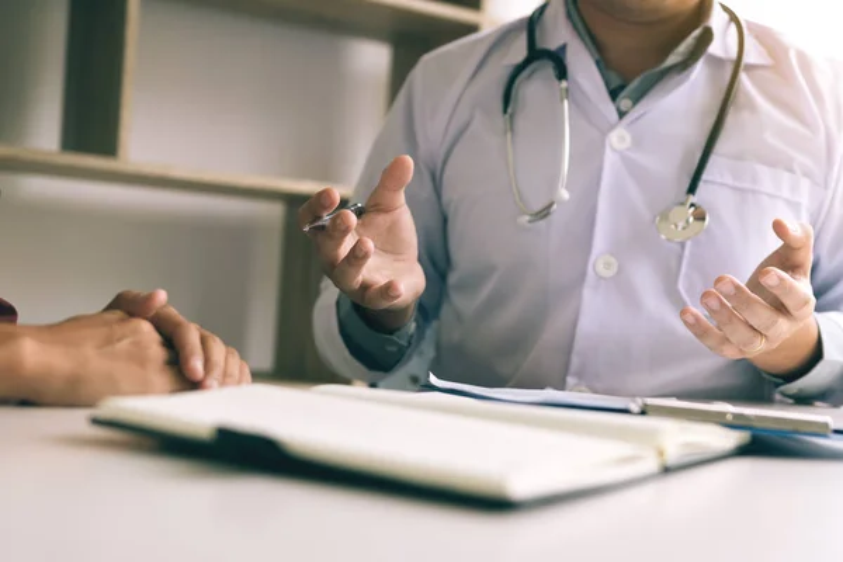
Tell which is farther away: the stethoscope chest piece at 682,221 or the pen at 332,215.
the stethoscope chest piece
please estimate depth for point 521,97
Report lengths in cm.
148.5 cm
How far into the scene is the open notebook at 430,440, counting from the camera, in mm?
739 mm
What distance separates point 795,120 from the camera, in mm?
1436 mm
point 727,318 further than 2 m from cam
no
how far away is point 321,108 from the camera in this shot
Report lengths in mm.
1996 mm
